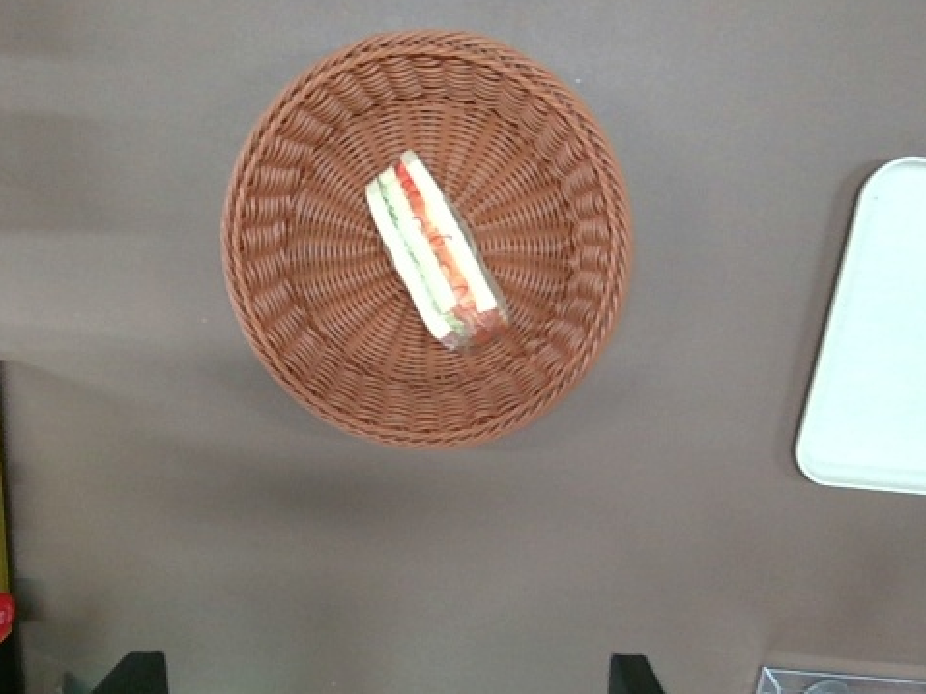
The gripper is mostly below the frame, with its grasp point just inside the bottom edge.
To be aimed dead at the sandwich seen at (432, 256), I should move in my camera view up.
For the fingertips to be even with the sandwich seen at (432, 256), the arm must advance 0.352 metres.
